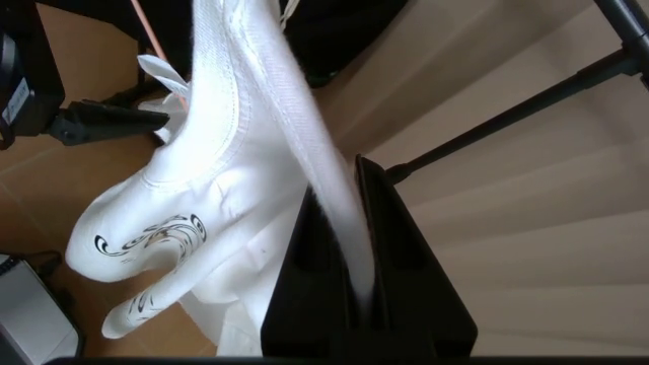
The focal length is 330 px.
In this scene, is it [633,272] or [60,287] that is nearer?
[633,272]

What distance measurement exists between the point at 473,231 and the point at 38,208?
130.0 centimetres

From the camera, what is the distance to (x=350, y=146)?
1112 mm

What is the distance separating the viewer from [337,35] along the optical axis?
2.198ft

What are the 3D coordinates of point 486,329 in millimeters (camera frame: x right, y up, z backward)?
(597, -535, -1191)

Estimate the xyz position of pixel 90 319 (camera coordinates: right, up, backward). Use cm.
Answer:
(-67.5, -39.6, -93.4)

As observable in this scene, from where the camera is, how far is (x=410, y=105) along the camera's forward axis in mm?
856

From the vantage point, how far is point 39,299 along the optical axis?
735mm

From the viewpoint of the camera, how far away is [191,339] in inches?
41.10

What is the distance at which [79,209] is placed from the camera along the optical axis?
1025mm

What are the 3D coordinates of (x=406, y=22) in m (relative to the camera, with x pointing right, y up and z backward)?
(0.188, 0.366, -0.741)

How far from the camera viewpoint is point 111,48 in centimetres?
125.5

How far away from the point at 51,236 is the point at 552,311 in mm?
1487

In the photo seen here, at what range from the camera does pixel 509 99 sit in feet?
2.194

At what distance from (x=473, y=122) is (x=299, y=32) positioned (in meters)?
0.436

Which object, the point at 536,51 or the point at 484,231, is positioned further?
the point at 484,231

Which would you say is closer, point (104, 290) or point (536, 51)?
point (536, 51)

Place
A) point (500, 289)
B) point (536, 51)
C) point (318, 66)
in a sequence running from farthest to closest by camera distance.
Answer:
point (500, 289) → point (318, 66) → point (536, 51)

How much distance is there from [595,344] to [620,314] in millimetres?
168

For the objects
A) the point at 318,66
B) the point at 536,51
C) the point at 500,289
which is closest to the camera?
the point at 536,51

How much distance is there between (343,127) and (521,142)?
533 millimetres

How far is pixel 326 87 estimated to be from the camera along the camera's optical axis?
1026 mm

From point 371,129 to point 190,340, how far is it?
883 millimetres
